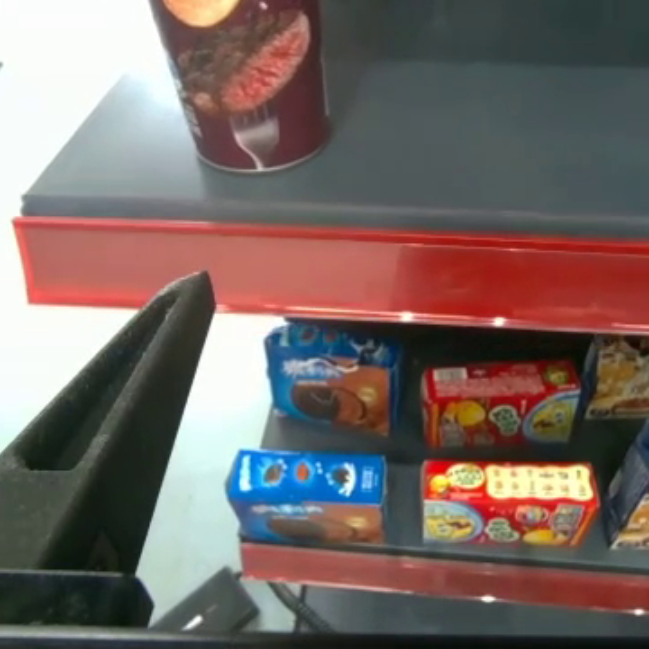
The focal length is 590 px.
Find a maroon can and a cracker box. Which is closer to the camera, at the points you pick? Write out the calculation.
Maroon can: at (240, 44), depth ≈ 22.0 cm
Cracker box: at (493, 502), depth ≈ 49.6 cm
Comparison: 22.0 < 49.6
Closer to the camera: maroon can
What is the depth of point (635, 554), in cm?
54.1
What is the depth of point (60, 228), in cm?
24.7
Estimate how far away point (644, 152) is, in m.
0.26
